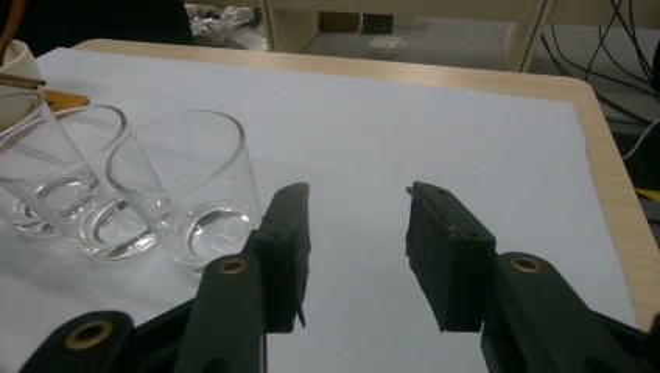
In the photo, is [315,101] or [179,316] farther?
[315,101]

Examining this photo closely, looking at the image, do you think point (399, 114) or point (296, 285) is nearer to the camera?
point (296, 285)

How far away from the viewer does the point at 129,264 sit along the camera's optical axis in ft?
0.76

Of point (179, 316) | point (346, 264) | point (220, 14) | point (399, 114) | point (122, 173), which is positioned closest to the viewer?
point (179, 316)

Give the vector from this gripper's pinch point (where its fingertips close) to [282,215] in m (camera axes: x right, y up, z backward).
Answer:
(-0.021, -0.001, 0.027)

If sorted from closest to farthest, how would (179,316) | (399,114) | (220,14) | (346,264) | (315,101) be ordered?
(179,316), (346,264), (399,114), (315,101), (220,14)

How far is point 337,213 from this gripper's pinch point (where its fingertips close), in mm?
142

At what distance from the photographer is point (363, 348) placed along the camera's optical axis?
7.26 inches

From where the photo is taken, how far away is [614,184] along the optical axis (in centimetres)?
28.2

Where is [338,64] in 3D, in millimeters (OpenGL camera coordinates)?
(12, 172, -474)

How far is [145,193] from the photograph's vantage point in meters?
0.16

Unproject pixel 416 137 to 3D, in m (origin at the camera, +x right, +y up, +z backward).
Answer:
(0.079, 0.046, -0.311)

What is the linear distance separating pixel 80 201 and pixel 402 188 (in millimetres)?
215

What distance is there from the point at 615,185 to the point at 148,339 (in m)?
0.35

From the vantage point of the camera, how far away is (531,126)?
12.33 inches

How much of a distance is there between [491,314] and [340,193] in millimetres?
200

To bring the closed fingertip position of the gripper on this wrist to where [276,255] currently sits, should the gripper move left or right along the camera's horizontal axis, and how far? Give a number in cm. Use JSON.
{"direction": "left", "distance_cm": 2.1}

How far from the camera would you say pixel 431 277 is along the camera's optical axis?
8.3cm

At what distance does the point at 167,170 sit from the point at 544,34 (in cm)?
242.1

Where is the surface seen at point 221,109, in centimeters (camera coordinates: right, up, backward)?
(-11.8, 8.5, -36.7)

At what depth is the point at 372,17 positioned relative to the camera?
7.152 ft

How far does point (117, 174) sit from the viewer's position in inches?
7.01

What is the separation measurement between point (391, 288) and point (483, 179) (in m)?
0.12

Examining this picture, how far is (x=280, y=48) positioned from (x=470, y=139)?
5.675ft

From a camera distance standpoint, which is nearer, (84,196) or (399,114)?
(84,196)

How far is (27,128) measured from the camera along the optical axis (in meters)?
0.21

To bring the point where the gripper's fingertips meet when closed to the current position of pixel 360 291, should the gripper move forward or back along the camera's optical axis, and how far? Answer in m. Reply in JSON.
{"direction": "forward", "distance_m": 0.096}
